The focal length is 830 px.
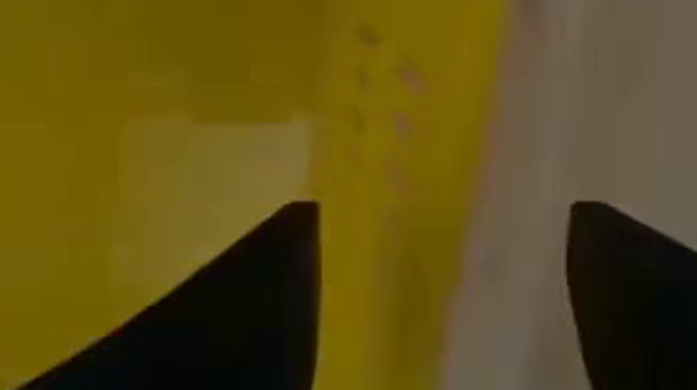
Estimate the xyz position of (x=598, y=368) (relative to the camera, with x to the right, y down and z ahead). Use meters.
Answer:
(0.029, 0.020, 0.096)

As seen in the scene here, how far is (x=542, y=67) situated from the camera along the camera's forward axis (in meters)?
0.165

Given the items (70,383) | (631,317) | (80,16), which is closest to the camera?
(70,383)

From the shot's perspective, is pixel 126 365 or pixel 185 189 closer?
pixel 126 365

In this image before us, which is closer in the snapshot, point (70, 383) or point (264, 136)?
point (70, 383)

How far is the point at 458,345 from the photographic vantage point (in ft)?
0.619

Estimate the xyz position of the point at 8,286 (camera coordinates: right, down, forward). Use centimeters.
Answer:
(-6.8, 1.8, 17.1)

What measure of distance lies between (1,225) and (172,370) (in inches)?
4.56

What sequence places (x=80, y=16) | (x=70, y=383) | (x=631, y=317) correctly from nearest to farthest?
1. (x=70, y=383)
2. (x=631, y=317)
3. (x=80, y=16)

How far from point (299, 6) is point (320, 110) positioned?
0.021m

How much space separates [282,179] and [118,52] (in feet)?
0.132

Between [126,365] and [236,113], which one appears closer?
[126,365]

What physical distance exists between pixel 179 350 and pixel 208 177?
0.331 ft

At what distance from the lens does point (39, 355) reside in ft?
0.582

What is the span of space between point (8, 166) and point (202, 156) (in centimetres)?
3.7

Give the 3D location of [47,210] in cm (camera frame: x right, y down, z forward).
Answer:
(-5.9, 0.3, 16.6)

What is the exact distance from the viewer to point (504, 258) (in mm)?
181

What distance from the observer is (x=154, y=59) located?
156 millimetres

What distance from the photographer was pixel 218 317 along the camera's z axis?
73mm

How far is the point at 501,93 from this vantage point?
0.166 meters

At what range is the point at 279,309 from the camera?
0.263 feet

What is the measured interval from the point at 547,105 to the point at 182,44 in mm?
74

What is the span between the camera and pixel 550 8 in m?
0.160
